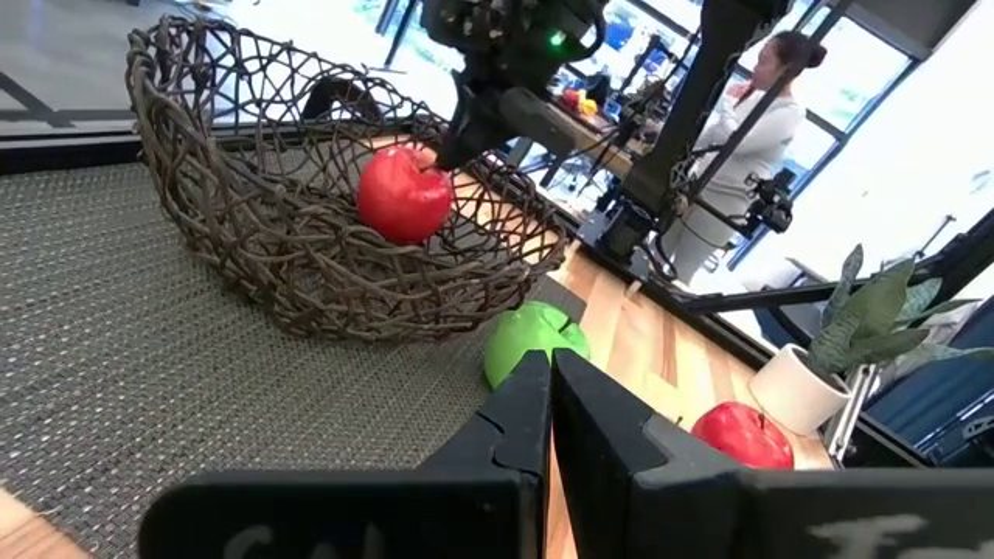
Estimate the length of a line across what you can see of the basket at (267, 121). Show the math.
Real span ≈ 24.2 cm
Edge pixels: (128, 58), (493, 314)
Span in pixels = √((493 - 128)² + (314 - 58)²) = 446 px
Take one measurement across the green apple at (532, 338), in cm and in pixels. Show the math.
Real span ≈ 7.4 cm
Edge pixels: (485, 354), (575, 324)
Span in pixels = √((575 - 485)² + (354 - 324)²) = 95 px
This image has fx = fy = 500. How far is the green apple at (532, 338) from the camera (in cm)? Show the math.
Depth = focal length × real span / span in pixels = 500 × 7.4 / 95 = 38.9 cm
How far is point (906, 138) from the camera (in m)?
3.34
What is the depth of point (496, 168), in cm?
48.6
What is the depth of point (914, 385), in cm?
257.2
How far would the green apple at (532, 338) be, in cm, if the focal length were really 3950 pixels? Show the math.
Depth = focal length × real span / span in pixels = 3950 × 7.4 / 95 = 307.7 cm
